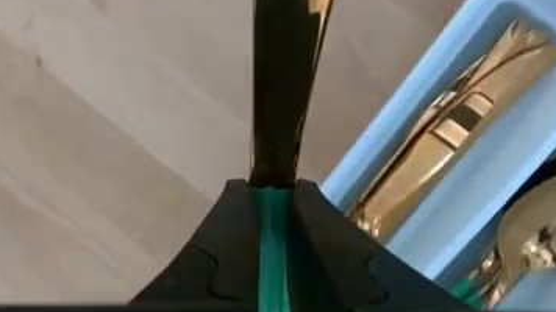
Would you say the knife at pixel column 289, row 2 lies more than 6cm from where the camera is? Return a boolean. True
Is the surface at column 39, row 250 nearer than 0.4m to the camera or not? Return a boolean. True
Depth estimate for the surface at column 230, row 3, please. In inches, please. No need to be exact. 10in.
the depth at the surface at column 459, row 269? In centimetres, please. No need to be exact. 25cm.
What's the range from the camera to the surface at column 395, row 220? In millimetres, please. 253mm.
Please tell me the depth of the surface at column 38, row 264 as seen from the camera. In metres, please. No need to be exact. 0.29m.
